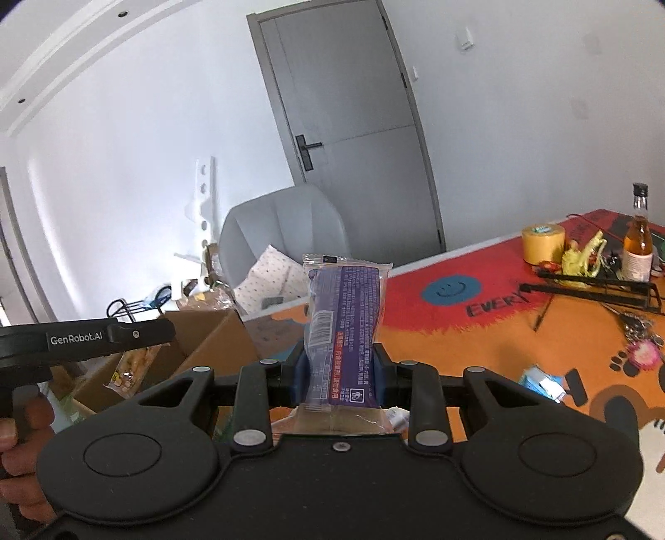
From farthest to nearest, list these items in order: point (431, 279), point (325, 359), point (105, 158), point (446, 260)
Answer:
point (105, 158)
point (446, 260)
point (431, 279)
point (325, 359)

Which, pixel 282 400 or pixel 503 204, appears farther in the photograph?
pixel 503 204

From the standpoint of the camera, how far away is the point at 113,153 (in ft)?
5.211

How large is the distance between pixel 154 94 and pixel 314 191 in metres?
1.488

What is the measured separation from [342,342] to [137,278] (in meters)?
2.334

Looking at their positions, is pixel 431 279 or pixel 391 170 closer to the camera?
pixel 431 279

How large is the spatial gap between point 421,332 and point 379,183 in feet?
5.447

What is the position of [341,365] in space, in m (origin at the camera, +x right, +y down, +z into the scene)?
(0.000, 0.036, 0.120)

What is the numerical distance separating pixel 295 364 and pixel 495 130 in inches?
49.69

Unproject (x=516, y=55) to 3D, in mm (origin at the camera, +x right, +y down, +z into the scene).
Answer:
(563, -709, 694)

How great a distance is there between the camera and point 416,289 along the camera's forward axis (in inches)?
19.35

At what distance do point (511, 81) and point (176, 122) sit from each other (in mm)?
1849

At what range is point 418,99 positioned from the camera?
165.9 cm

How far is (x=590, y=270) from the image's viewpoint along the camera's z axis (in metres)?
0.345

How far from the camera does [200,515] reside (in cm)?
3.4

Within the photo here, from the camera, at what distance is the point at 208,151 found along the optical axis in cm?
170.5

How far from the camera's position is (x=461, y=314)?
1.291 ft

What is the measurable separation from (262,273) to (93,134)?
1.846 m

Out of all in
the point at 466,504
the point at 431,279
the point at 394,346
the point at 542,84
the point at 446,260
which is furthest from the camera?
the point at 542,84

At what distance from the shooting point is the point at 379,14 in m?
1.481

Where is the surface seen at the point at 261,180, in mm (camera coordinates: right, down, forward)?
(-496, -583, 1816)

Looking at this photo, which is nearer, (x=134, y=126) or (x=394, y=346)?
(x=394, y=346)

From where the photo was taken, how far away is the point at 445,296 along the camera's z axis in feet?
1.461
